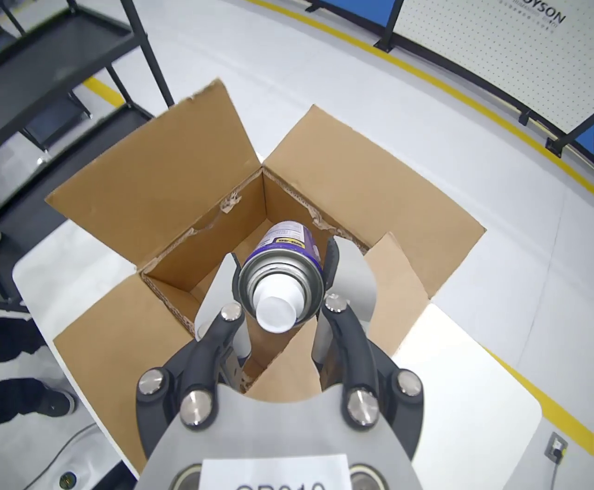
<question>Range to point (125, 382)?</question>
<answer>22.8 cm</answer>
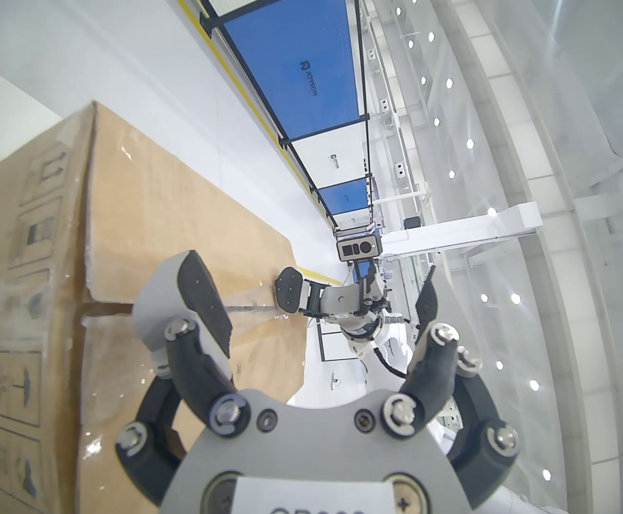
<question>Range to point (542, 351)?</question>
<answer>401.2 cm</answer>
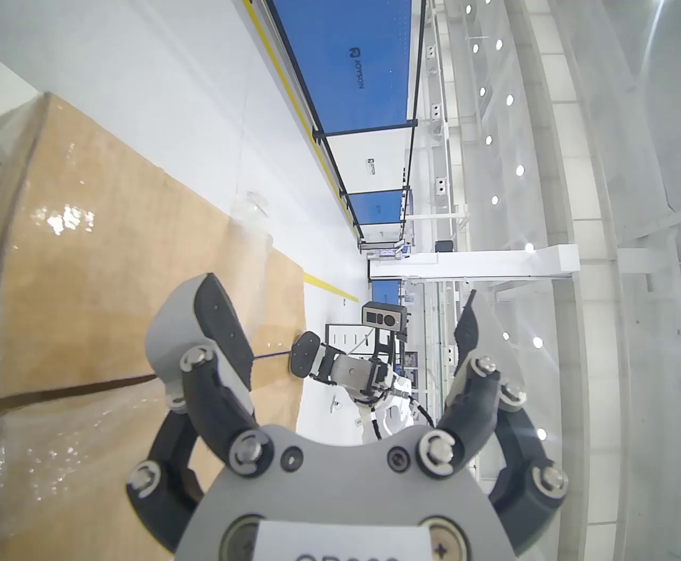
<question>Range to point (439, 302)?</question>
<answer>709.9 cm</answer>
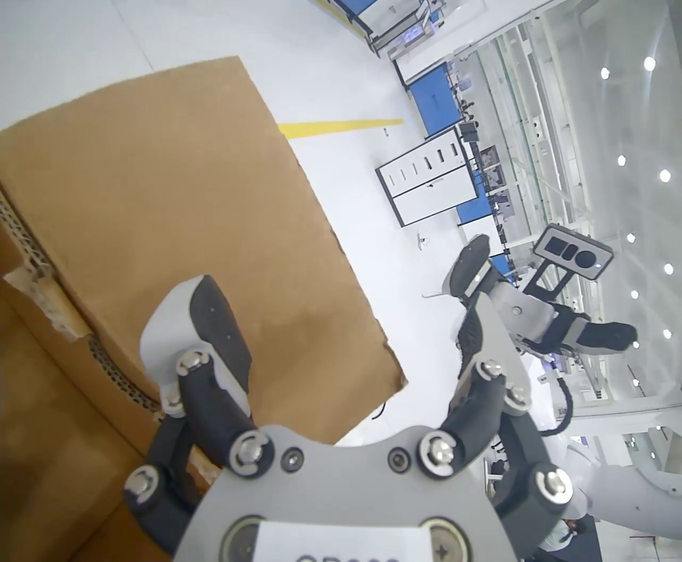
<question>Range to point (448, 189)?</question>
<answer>254.9 cm</answer>
